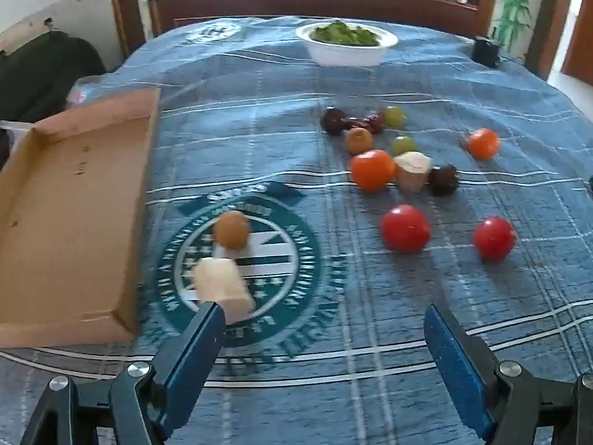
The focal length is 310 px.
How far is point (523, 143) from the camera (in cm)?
31.9
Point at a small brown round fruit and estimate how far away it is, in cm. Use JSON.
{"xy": [231, 228], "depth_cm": 20.3}
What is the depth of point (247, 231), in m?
0.207
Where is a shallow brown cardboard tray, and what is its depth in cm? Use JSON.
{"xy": [74, 285], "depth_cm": 17.6}
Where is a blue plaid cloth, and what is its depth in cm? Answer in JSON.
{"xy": [326, 424], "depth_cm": 13.6}
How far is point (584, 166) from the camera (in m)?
0.305
